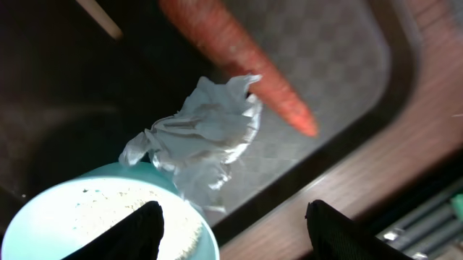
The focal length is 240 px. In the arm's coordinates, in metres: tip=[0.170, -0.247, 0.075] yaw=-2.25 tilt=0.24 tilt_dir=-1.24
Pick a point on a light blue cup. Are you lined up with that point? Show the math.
Light blue cup: pixel (37, 238)
Where the gripper would land: (223, 175)
Gap right in the image ≈ -0.111 m
Gap up in the image ≈ -0.045 m
Image right, in the arm's axes = (cos(yaw), sin(yaw)) = (cos(-2.25), sin(-2.25)) = (-0.628, -0.778)
Image up, in the arm's axes = (-sin(yaw), cos(yaw)) = (0.778, -0.628)
Move = gap right * image right + gap up * image up = -0.111 * (-0.628, -0.778) + (-0.045) * (0.778, -0.628) = (0.035, 0.115) m
Goal = tip + move = (0.170, -0.247) + (0.035, 0.115) = (0.205, -0.132) m
Length of the move = sqrt(0.035^2 + 0.115^2) = 0.120 m
Lined up (within 0.02 m)? 0.120 >= 0.02, so no
